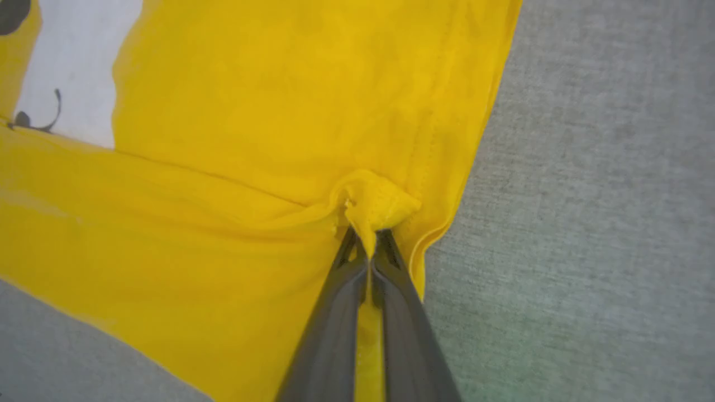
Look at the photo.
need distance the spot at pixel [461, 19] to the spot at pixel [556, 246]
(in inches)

2.9 in

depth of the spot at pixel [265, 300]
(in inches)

4.1 in

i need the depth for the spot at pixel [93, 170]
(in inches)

4.4 in

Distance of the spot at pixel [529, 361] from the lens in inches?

3.4 in

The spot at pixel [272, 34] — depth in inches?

3.7 in

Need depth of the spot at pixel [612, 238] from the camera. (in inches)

3.1 in

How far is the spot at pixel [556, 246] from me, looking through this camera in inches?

3.2 in

